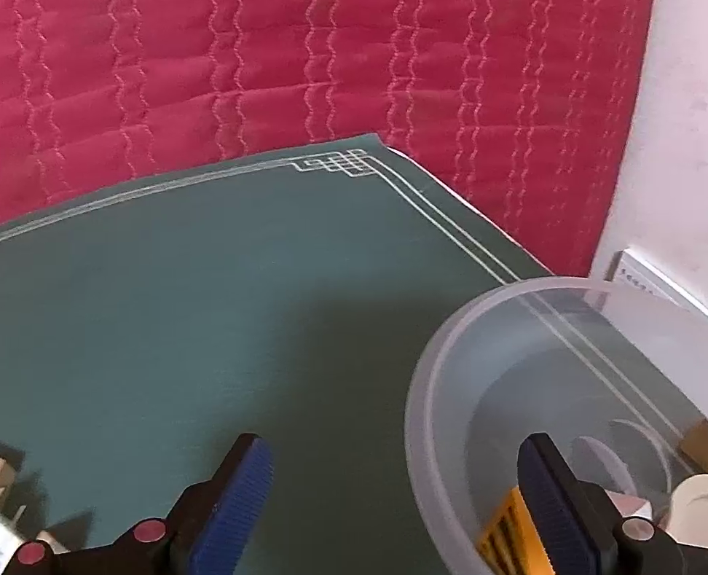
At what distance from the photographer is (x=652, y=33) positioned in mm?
572

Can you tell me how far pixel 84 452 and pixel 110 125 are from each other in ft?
1.103

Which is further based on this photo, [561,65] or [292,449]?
[561,65]

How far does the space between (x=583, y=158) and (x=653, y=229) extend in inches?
8.45

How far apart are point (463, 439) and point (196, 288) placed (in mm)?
194

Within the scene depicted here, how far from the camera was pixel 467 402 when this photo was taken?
0.205 m

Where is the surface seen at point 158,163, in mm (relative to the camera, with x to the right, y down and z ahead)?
(-206, -131, 429)

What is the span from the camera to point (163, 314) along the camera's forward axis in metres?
0.267

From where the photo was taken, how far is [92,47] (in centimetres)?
33.6

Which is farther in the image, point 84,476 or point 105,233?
point 105,233

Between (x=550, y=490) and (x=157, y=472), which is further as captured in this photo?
(x=157, y=472)

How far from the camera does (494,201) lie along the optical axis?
62.4 centimetres

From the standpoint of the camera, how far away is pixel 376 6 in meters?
0.422

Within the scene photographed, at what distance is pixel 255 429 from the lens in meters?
0.203

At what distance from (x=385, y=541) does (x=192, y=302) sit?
188 millimetres

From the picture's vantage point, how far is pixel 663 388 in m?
0.221

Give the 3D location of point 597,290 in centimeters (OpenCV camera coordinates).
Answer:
(14.7, 0.0, 24.4)

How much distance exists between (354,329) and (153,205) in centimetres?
24.2

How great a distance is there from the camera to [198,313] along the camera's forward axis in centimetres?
26.8

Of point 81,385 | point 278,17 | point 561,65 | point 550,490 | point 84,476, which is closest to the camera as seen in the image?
point 550,490

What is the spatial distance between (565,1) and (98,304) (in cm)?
64.8

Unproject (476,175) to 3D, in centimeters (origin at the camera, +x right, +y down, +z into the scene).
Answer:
(16.5, -15.5, 58.9)

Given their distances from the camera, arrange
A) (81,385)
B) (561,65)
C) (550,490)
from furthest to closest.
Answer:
(561,65) > (81,385) > (550,490)
